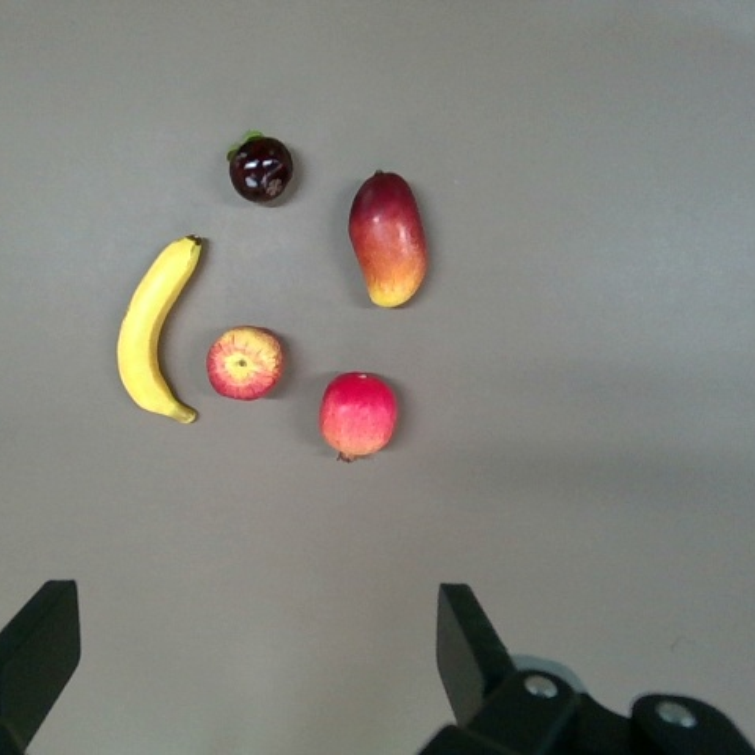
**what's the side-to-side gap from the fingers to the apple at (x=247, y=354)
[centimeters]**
Roughly 3.6 centimeters left for the apple at (x=247, y=354).

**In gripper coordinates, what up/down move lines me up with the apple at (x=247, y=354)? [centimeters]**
Shift 5.4 centimeters up.

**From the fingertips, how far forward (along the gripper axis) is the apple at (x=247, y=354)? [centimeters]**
Roughly 41.5 centimeters ahead of the tips.

